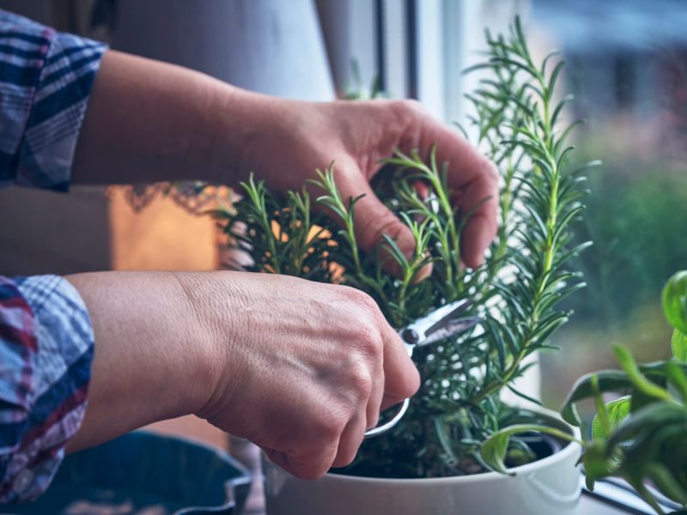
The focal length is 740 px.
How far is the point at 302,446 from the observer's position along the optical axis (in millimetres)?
377

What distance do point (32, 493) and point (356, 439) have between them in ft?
0.53

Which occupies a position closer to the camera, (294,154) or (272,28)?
(294,154)

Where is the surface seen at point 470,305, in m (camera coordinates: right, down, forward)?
(0.08, 0.03, 0.46)

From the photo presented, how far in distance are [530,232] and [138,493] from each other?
0.53m

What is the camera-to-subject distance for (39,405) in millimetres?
315

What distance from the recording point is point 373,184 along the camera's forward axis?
0.54 metres

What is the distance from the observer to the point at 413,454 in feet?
1.55

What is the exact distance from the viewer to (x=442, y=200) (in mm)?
477

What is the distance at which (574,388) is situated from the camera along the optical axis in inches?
10.5

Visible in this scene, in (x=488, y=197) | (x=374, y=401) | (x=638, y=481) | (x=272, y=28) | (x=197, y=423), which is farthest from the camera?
(x=197, y=423)

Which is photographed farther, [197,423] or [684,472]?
[197,423]

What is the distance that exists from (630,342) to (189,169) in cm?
48

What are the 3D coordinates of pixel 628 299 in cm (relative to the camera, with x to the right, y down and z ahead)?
(30, 4, 78)

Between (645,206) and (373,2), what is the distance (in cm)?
57

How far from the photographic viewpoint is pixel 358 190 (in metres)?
0.49

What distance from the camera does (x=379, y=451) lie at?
0.48 m

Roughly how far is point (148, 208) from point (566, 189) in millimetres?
1343

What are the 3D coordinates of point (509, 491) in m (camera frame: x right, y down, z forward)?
(0.09, 0.13, 0.41)

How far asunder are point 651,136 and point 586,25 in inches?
5.7

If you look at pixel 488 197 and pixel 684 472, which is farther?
pixel 488 197

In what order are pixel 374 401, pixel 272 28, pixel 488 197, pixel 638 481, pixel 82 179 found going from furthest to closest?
pixel 272 28 → pixel 82 179 → pixel 488 197 → pixel 374 401 → pixel 638 481

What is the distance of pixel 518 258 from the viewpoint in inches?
18.2
